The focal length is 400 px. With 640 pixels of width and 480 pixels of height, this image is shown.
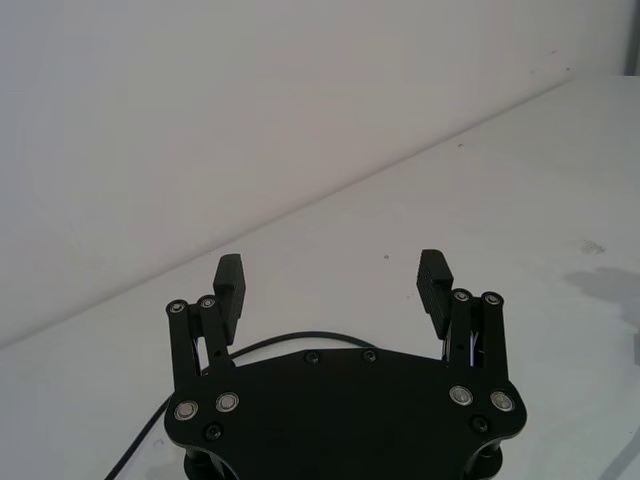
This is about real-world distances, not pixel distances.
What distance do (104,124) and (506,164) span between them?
1.385 ft

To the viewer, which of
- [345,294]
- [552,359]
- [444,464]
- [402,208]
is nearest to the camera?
[444,464]

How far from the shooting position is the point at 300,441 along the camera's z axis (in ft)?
0.293

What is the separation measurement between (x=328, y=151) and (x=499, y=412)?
1.412ft

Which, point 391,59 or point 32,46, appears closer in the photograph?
point 32,46

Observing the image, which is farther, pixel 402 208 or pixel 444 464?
pixel 402 208

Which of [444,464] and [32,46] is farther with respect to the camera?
[32,46]

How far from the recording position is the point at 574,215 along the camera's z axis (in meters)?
0.347

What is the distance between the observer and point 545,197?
1.245ft

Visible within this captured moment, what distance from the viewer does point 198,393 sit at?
101mm

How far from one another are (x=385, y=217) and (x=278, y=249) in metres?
0.119

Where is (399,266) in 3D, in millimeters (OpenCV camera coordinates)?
(69, 29, 348)

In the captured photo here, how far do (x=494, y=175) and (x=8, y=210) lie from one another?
47.2 cm

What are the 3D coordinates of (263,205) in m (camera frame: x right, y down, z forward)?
(-0.069, -0.034, 0.471)

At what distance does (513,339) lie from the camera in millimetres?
258

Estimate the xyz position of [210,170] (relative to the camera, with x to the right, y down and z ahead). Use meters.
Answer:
(-0.119, -0.068, 0.420)

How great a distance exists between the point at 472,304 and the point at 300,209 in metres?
0.362

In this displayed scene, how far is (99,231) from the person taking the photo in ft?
1.230

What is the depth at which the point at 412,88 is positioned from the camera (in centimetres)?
52.0

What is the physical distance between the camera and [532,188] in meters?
0.399

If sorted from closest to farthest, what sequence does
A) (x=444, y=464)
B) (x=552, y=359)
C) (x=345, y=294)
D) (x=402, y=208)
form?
(x=444, y=464) < (x=552, y=359) < (x=345, y=294) < (x=402, y=208)

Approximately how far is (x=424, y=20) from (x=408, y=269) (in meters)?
0.333

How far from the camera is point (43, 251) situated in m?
0.352
